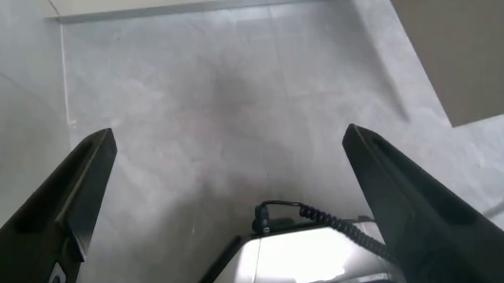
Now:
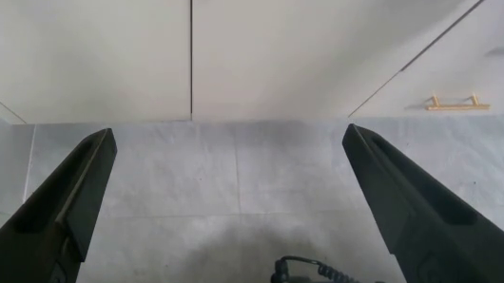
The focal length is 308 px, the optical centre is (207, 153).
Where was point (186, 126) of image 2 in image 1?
[221, 17]
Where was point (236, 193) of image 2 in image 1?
[278, 81]
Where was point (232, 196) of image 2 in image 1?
[274, 84]
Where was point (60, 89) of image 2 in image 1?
out of view
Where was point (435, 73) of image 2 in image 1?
out of view
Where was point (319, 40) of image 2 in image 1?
out of view
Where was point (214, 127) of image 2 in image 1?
[249, 16]
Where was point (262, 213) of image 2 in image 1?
[306, 98]
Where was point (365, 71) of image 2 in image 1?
out of view
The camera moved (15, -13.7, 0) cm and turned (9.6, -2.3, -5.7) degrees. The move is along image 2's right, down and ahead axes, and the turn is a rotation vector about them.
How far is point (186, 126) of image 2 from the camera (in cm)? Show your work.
Same point in image 1: (221, 17)
Lens distortion: small
With the camera's turn undone = (221, 17) rotated by (-9.6, 2.3, 5.7) degrees = (243, 77)
Parallax in x = 243 - 186 = 57 px
Pixels from centre = 243 - 207 = 36 px
Depth = (focal length * move right - pixels from centre * move ahead) / parallax = (308 * 15 - 36 * 0) / 57 = (4620 - 0) / 57 = 4620 / 57 = 81.1 cm
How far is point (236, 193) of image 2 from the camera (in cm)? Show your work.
Same point in image 1: (278, 81)
Lens distortion: small
With the camera's turn undone = (278, 81) rotated by (-9.6, 2.3, 5.7) degrees = (294, 141)
Parallax in x = 294 - 236 = 58 px
Pixels from centre = 294 - 207 = 87 px
Depth = (focal length * move right - pixels from centre * move ahead) / parallax = (308 * 15 - 87 * 0) / 58 = (4620 - 0) / 58 = 4620 / 58 = 79.7 cm
